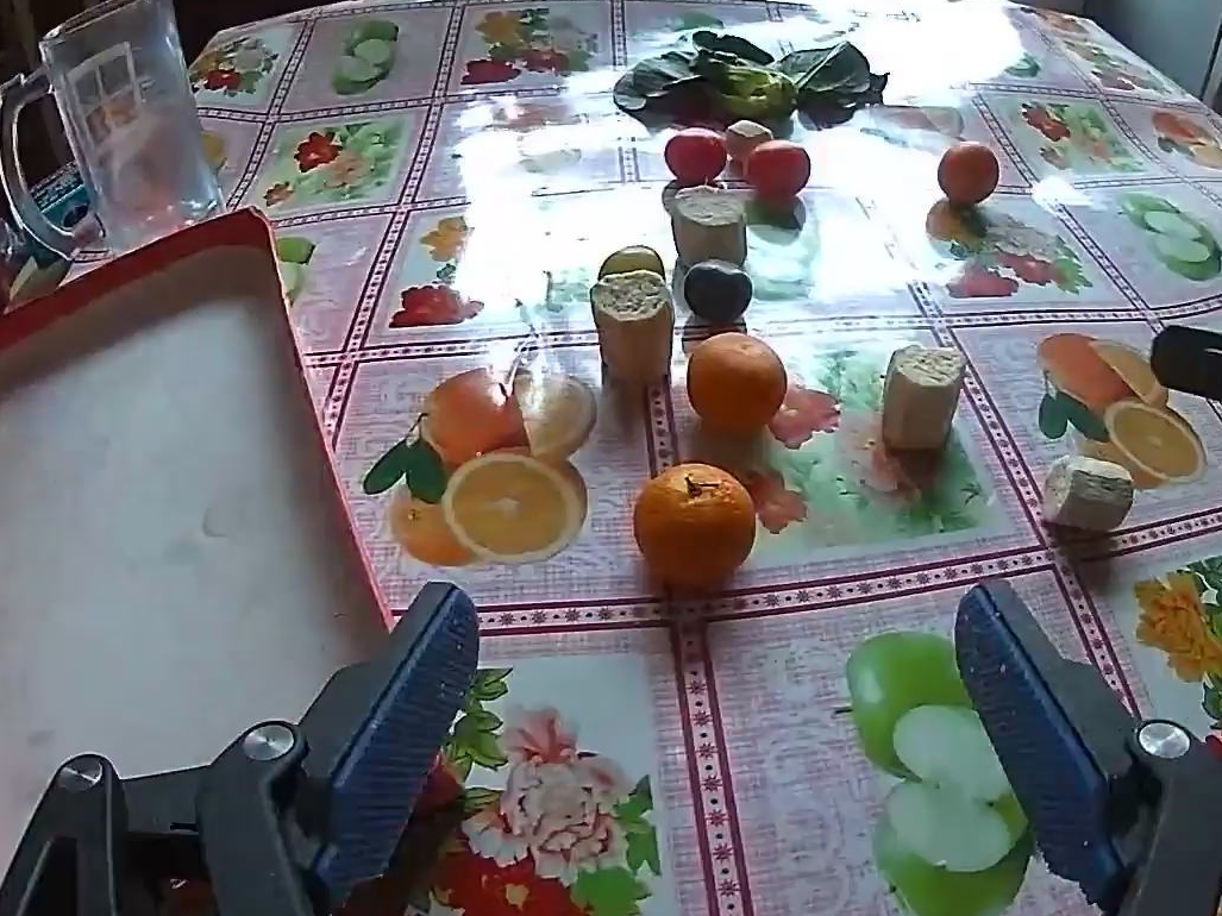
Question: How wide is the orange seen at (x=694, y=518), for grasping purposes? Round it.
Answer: 3 centimetres

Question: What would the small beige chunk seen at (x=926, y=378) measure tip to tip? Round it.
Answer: 3 centimetres

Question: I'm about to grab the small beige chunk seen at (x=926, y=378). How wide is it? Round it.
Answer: 2 centimetres

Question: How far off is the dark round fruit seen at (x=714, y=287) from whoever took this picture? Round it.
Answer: 26 centimetres

